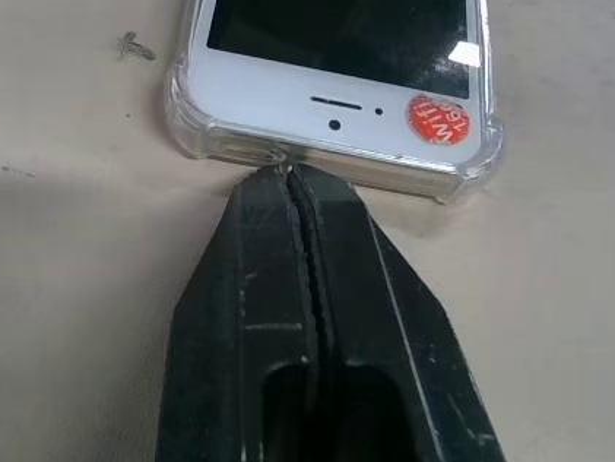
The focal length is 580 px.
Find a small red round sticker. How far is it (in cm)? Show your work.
Position in the image: (440, 117)
Edge pixels: (407, 114), (469, 130)
Span in pixels = √((469 − 407)² + (130 − 114)²) = 64 px
True span ≈ 1.2 cm
Depth = focal length × true span / span in pixels = 580 × 1.2 / 64 = 10.9 cm
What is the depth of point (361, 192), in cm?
10.5
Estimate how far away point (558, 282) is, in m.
0.096
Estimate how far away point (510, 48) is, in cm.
12.3
